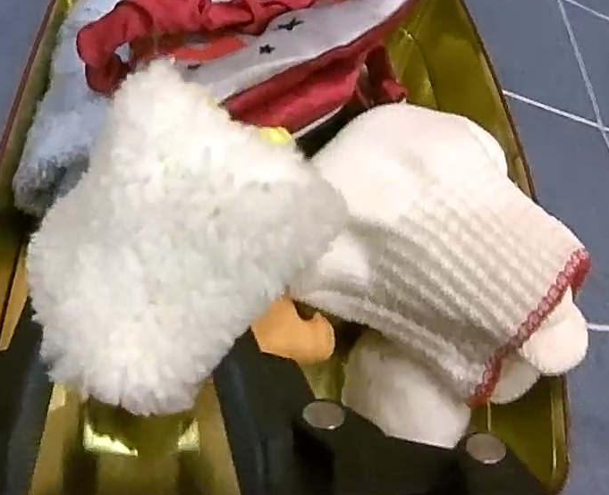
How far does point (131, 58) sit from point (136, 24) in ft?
0.03

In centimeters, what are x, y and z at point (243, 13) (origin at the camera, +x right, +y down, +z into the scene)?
(-1.6, -6.9, 15.4)

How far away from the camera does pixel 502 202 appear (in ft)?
0.49

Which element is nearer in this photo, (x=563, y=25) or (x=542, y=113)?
(x=542, y=113)

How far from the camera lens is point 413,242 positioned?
14.5 centimetres

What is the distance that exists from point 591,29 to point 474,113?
210 millimetres

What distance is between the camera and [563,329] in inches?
5.65

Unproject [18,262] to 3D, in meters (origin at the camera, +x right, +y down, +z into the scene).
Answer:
(-0.092, 0.007, 0.162)

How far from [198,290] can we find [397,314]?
2.88 inches

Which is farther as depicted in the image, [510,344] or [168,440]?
[168,440]

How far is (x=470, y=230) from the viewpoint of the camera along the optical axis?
0.14 m

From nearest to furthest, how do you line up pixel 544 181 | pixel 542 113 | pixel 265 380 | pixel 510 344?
pixel 265 380 < pixel 510 344 < pixel 544 181 < pixel 542 113

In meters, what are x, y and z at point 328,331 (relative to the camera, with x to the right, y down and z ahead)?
(0.007, 0.024, 0.155)

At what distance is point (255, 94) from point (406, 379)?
9.2cm

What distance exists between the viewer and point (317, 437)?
8.0 centimetres

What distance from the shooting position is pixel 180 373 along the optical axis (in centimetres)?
9.9

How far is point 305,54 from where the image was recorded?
136mm

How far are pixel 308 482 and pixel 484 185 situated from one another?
0.341ft

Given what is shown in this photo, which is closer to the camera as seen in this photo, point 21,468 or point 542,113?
point 21,468

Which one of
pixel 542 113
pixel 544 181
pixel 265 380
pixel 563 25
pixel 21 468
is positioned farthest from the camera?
pixel 563 25

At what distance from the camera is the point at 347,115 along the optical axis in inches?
6.60

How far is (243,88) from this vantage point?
133 millimetres

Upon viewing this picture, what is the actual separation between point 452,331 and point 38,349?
10.5cm
